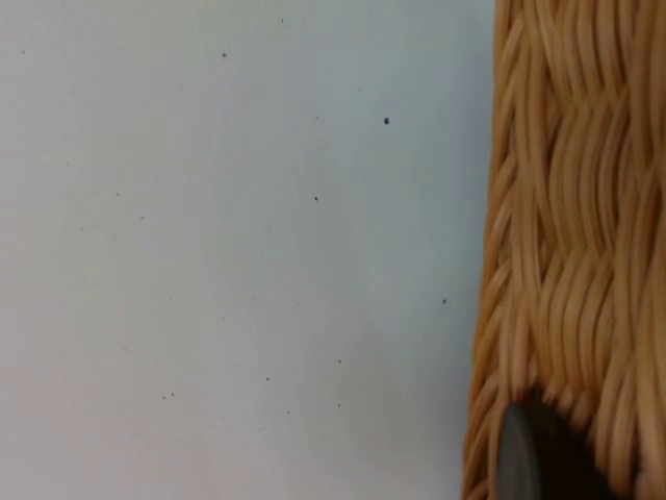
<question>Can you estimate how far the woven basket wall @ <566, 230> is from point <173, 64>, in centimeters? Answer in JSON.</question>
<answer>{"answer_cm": 12.7}</answer>
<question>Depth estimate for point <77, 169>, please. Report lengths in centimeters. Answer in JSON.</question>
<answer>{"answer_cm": 18.1}</answer>
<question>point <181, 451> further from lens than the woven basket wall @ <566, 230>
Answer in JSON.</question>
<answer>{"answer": true}</answer>
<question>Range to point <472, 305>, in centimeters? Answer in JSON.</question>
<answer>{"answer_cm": 25.0}</answer>
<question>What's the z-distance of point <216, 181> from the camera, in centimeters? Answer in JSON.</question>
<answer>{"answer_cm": 20.2}</answer>
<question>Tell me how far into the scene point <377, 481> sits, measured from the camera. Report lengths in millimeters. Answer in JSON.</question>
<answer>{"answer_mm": 225}</answer>
